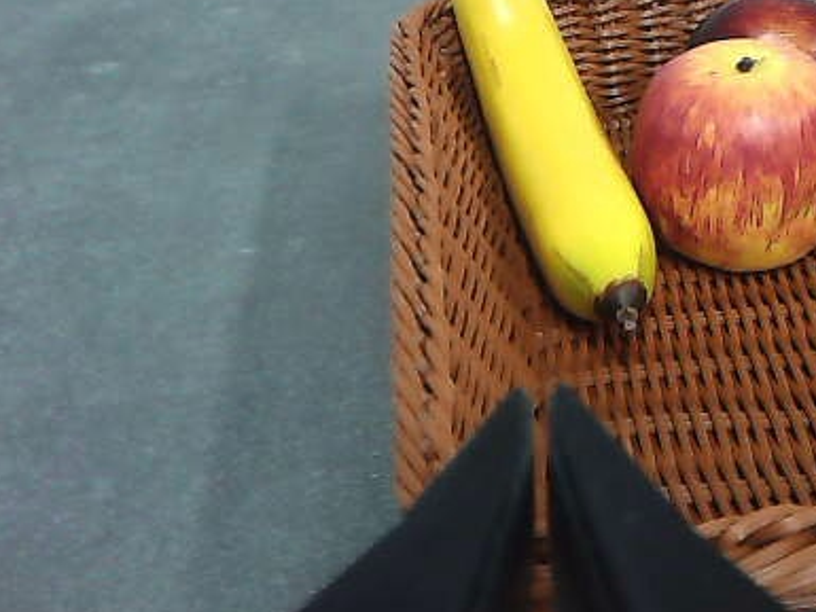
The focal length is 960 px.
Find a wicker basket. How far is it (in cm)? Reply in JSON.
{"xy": [486, 378], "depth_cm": 25.0}
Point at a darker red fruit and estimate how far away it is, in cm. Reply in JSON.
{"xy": [781, 22], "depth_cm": 35.1}
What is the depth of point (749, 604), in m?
0.075
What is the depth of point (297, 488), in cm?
26.7
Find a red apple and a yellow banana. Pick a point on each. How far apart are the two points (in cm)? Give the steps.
Red apple: pixel (738, 153), depth ≈ 29.1 cm
Yellow banana: pixel (537, 100), depth ≈ 33.4 cm
Offset across the image ≈ 6.4 cm
Depth offset = 33.4 − 29.1 = 4.3 cm
Straight-line distance = √(offset across the image² + depth offset²) = √(6.4² + 4.3²) = 7.7 cm
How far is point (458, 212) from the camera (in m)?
0.296
